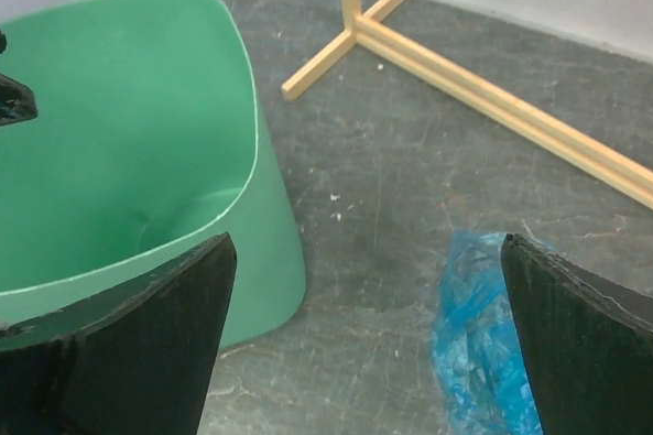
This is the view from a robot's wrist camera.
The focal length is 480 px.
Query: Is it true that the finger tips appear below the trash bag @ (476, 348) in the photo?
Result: No.
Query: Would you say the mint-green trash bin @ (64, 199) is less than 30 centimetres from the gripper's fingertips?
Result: No
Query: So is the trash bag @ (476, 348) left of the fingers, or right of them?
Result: Confirmed: right.
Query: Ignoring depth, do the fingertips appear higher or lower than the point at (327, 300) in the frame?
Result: In the frame, the fingertips appear higher than the point at (327, 300).
